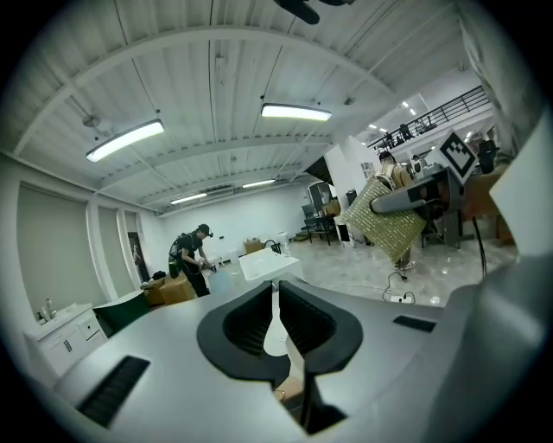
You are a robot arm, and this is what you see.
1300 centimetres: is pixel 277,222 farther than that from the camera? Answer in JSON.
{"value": false}

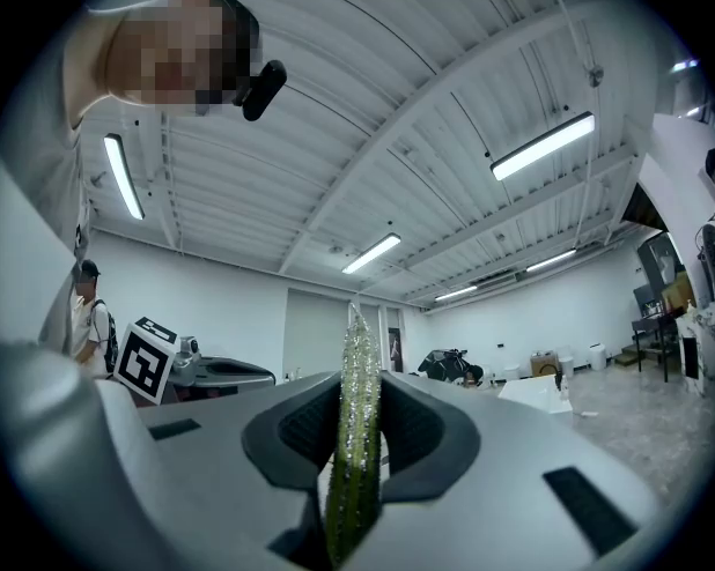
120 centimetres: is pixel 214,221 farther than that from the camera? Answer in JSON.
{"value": true}

